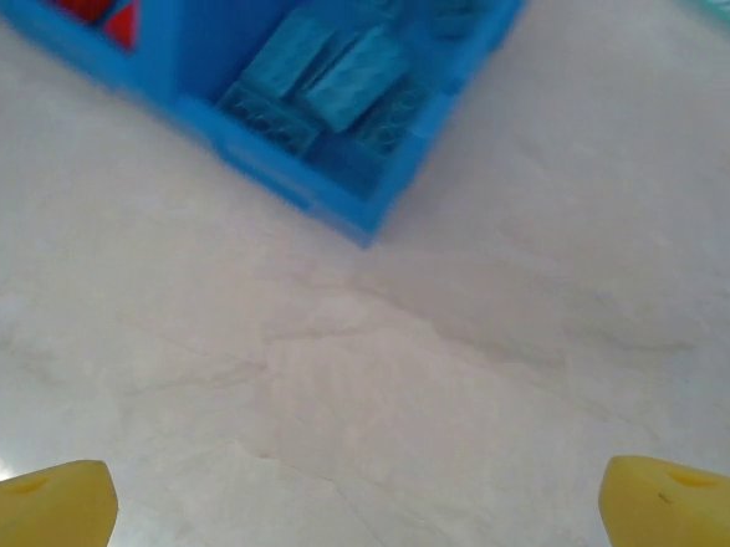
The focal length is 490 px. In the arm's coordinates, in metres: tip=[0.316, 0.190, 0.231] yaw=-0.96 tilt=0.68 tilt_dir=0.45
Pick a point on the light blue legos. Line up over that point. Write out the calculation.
Light blue legos: at (330, 75)
Spot straight below the gripper: (309, 427)
Offset right in the picture: about 0.009 m
Offset up in the picture: about 0.216 m
Picture right, in the arm's axes = (cos(yaw), sin(yaw)) = (cos(-0.96), sin(-0.96)) = (0.574, -0.819)
Picture up, in the arm's axes = (-sin(yaw), cos(yaw)) = (0.819, 0.574)
Move = offset right * picture right + offset up * picture up = 0.009 * (0.574, -0.819) + 0.216 * (0.819, 0.574) = (0.182, 0.117) m
Target = tip + move = (0.316, 0.190) + (0.182, 0.117) = (0.498, 0.307) m
Distance to move = sqrt(0.182^2 + 0.117^2) = 0.216 m
Lined up before moving (within 0.02 m)? 0.216 >= 0.02, so no
